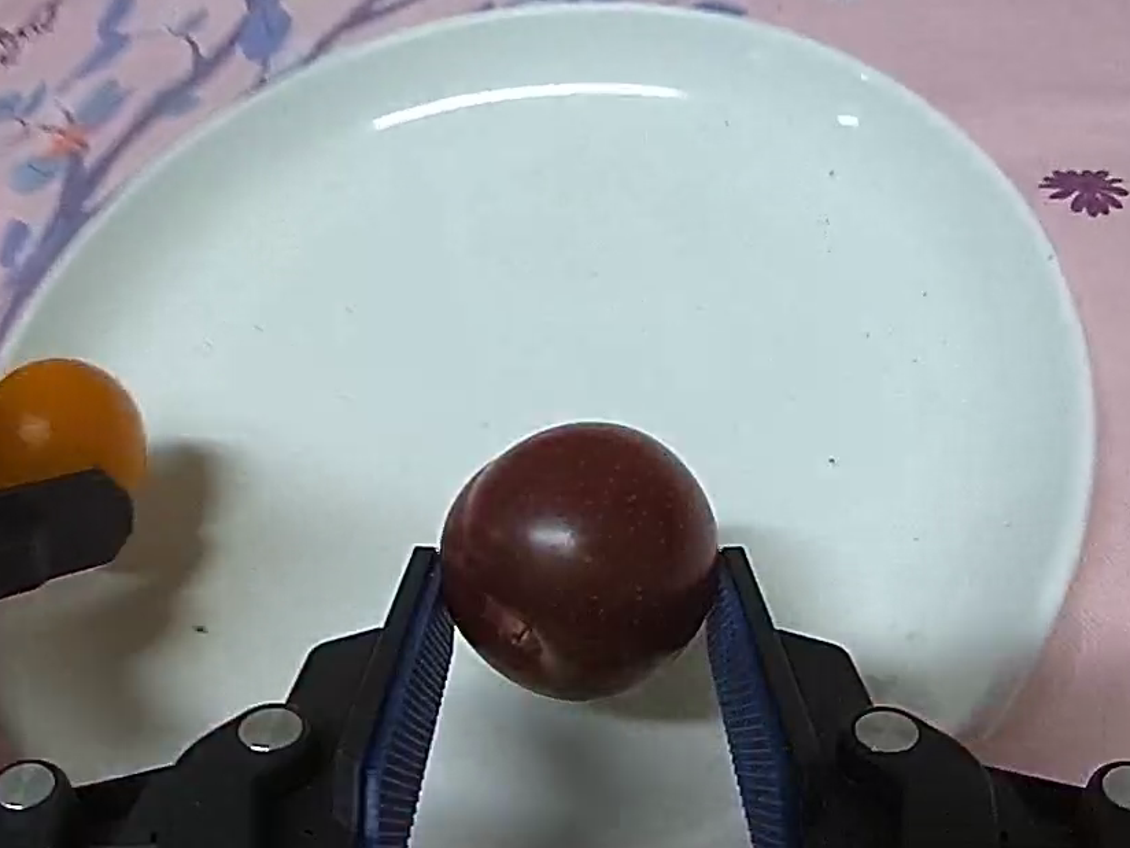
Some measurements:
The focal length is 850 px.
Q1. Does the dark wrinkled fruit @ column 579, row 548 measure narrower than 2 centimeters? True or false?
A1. false

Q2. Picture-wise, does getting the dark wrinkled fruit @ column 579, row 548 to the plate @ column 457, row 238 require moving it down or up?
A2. up

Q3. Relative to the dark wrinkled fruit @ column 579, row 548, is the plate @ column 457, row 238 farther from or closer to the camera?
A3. farther

